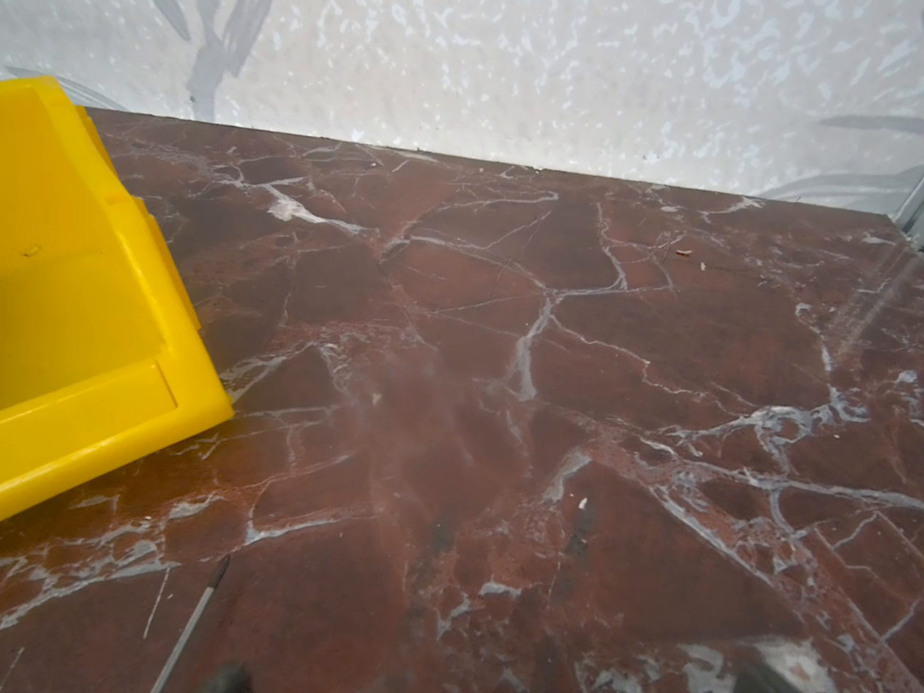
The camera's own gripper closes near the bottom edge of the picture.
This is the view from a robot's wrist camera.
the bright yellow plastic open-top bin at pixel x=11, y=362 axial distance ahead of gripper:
138 millimetres
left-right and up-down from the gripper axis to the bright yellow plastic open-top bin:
217 millimetres to the left; 7 millimetres up
